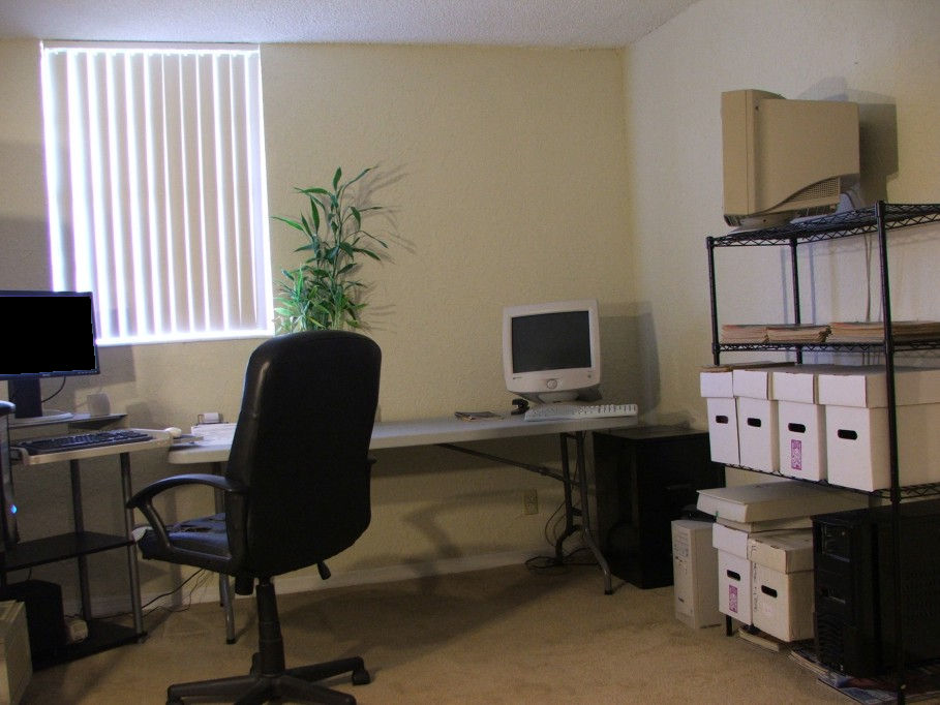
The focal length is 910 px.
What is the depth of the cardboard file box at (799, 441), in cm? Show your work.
Endpoints: (801, 402), (803, 479)
True span ≈ 23.2 cm
Span in the image = √((803 − 801)² + (479 − 402)²) = 77 px
Depth = focal length × true span / span in the image = 910 × 23.2 / 77 = 274.2 cm
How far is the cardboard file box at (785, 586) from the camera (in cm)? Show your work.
Endpoints: (780, 532), (784, 642)
True span ≈ 34.0 cm
Span in the image = √((784 − 780)² + (642 − 532)²) = 110 px
Depth = focal length × true span / span in the image = 910 × 34.0 / 110 = 281.3 cm
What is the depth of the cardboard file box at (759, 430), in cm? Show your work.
Endpoints: (757, 399), (760, 471)
True span ≈ 23.5 cm
Span in the image = √((760 − 757)² + (471 − 399)²) = 72 px
Depth = focal length × true span / span in the image = 910 × 23.5 / 72 = 297.0 cm
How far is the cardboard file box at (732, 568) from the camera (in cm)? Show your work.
Endpoints: (729, 528), (737, 621)
True span ≈ 31.3 cm
Span in the image = √((737 − 729)² + (621 − 528)²) = 93 px
Depth = focal length × true span / span in the image = 910 × 31.3 / 93 = 306.3 cm
